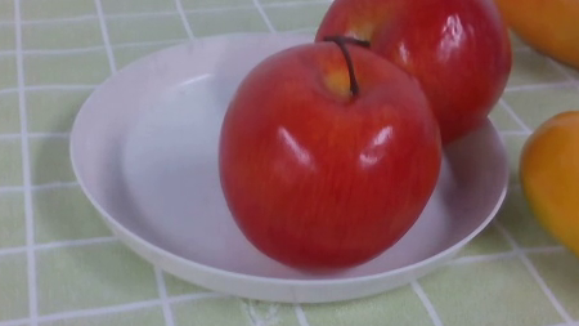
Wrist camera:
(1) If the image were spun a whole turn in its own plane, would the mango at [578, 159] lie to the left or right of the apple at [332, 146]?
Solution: right
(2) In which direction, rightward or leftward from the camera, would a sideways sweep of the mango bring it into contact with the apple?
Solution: leftward
